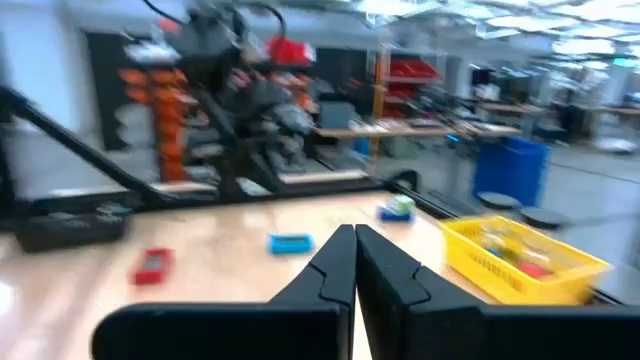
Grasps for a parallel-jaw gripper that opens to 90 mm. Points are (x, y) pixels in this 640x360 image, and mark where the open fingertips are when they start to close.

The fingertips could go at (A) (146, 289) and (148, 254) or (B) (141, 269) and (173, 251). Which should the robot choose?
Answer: A

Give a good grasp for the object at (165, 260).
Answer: [[128, 272], [179, 268]]

